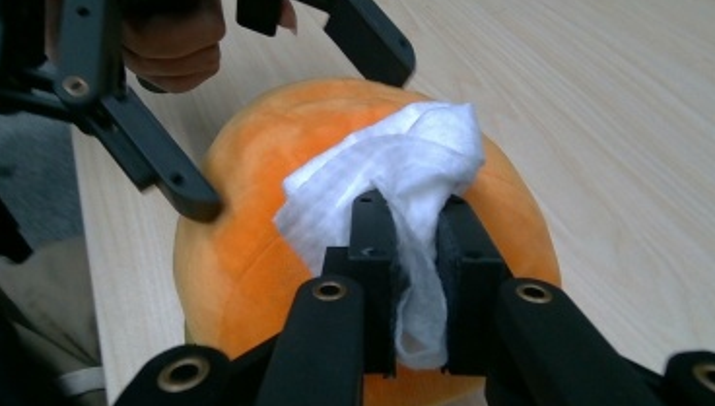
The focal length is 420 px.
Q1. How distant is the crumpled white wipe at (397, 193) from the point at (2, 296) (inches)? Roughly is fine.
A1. That's roughly 13 in.

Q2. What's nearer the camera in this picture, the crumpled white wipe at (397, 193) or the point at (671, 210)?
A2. Should be the crumpled white wipe at (397, 193).

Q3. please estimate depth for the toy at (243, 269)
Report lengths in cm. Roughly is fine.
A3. 10 cm or so.

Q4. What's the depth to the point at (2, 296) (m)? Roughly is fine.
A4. It's about 0.29 m away.

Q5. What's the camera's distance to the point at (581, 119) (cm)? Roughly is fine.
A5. Approximately 27 cm.

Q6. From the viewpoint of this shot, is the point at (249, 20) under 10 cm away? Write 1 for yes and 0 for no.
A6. 0

